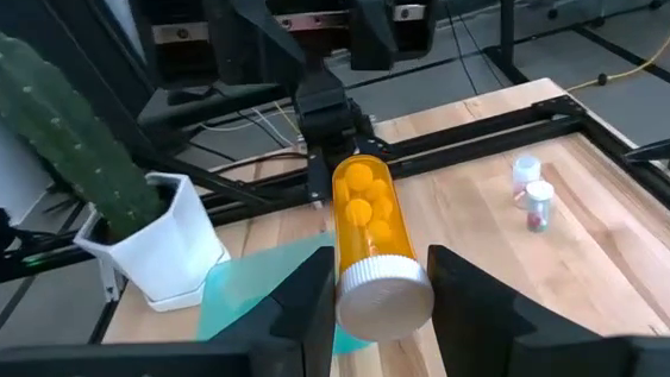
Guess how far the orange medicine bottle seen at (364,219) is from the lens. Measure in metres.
0.110

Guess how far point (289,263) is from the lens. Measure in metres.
0.453

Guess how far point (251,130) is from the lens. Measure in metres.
2.620

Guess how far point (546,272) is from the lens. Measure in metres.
0.406

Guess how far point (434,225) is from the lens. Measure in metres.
0.503

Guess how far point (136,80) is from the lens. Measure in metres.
2.894

